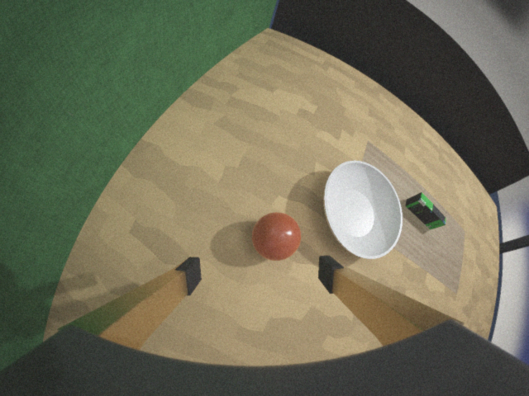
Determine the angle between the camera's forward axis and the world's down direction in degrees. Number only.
22
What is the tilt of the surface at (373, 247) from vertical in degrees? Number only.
48
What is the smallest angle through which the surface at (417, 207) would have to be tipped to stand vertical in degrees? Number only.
0
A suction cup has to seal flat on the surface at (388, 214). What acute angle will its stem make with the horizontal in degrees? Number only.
48
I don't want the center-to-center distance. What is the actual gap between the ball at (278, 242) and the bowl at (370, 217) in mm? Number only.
46
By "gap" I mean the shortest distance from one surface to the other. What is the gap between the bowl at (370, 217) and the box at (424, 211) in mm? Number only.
71
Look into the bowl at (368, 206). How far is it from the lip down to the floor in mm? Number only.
38
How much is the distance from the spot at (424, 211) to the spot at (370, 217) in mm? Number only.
156
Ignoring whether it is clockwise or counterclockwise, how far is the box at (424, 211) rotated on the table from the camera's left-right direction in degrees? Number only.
31
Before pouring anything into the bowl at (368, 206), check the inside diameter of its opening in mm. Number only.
163
